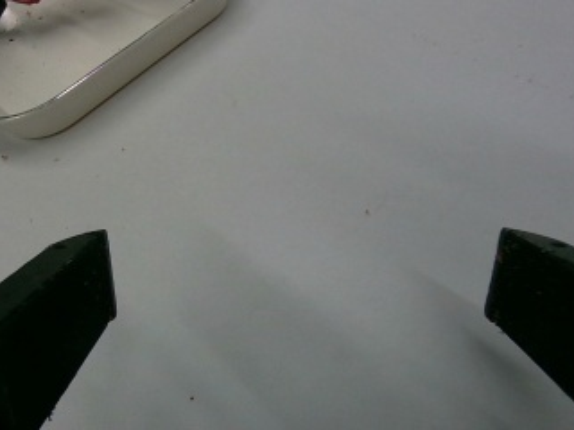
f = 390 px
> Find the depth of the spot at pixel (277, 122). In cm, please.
15.9
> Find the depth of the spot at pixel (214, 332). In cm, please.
11.4
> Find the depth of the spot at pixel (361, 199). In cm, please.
13.5
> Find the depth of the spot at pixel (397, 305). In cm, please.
11.4
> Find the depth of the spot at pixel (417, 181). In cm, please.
13.7
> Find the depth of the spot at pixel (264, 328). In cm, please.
11.4
